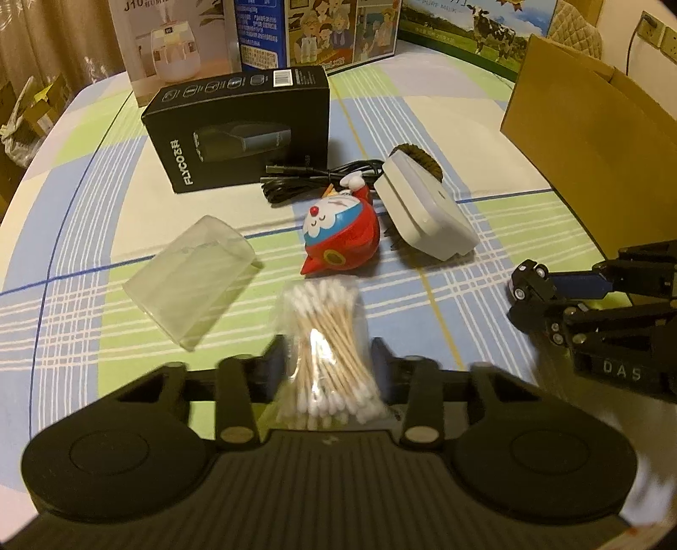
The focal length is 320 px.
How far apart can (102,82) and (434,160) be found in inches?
22.77

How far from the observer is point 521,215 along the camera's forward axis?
230 millimetres

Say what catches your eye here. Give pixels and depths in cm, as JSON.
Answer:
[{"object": "black flyco box", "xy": [240, 126], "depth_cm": 19.1}, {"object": "humidifier carton", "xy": [169, 42], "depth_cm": 25.6}, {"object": "cow", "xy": [486, 32], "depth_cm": 35.9}]

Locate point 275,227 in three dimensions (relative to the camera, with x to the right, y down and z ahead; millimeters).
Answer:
(-38, -29, 214)

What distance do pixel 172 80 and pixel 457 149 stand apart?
334mm

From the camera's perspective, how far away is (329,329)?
14.4cm

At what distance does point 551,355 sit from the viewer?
0.164m

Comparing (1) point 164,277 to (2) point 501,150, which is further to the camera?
(2) point 501,150

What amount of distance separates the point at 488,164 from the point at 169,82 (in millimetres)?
372

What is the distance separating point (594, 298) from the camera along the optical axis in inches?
5.65

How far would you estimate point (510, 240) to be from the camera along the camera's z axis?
215 mm

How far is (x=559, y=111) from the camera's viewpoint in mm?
209

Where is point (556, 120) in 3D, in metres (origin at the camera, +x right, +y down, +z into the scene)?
(0.213, -0.140, 0.217)

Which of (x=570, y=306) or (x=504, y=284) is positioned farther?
(x=504, y=284)

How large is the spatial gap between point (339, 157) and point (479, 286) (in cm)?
15.4

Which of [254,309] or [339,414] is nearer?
[339,414]

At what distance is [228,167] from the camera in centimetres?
21.8

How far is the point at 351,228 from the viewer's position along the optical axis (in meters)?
0.166
